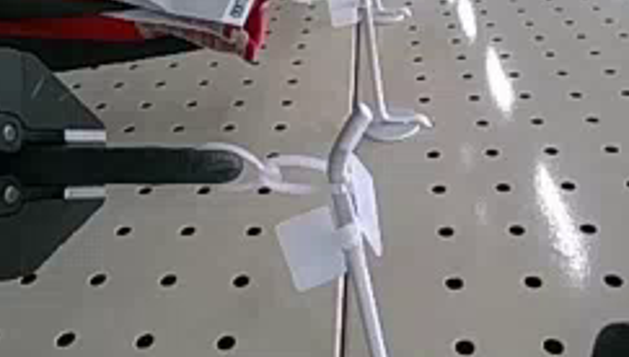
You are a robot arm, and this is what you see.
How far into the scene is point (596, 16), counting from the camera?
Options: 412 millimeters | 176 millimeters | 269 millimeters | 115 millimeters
412 millimeters
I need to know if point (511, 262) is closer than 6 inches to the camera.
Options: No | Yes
No
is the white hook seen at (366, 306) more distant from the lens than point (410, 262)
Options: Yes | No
No
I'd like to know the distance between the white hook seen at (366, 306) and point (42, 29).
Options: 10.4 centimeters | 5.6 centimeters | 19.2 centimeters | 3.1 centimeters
19.2 centimeters
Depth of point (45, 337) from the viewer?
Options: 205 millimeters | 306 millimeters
205 millimeters
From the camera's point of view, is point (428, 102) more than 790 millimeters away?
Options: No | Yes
No
